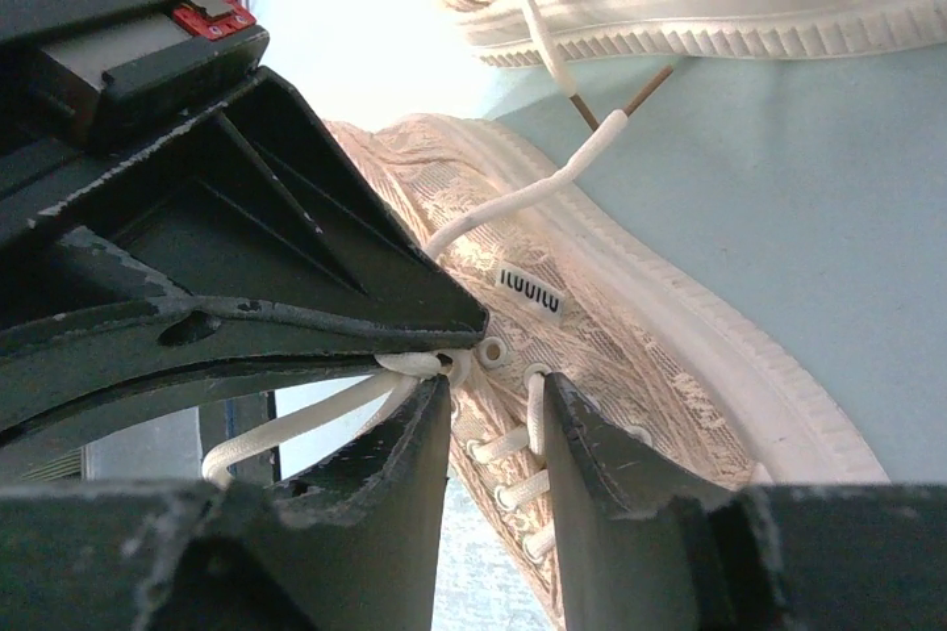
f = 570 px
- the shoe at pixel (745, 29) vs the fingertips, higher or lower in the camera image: Higher.
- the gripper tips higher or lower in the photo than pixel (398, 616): Higher.
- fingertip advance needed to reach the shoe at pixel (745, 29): 0.08 m.
